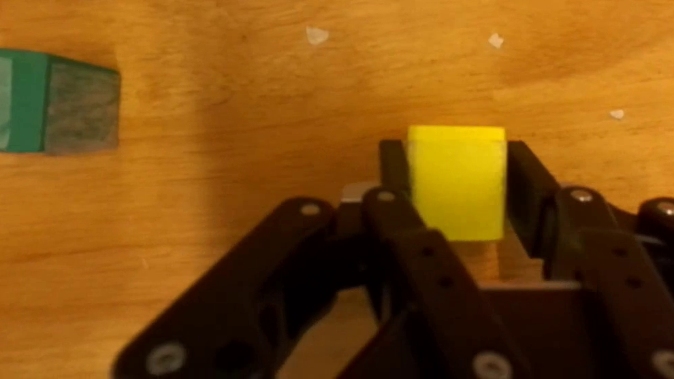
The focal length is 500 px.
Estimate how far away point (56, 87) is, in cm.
15.0
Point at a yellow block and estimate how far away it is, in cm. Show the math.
Pixel: (457, 185)
Endpoints: (456, 126), (456, 241)
Apparent size = 241 − 126 = 115 px
Actual size ≈ 3.6 cm
Depth = focal length × actual size / apparent size = 500 × 3.6 / 115 = 15.7 cm
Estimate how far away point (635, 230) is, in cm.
12.2
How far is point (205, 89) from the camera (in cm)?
18.4
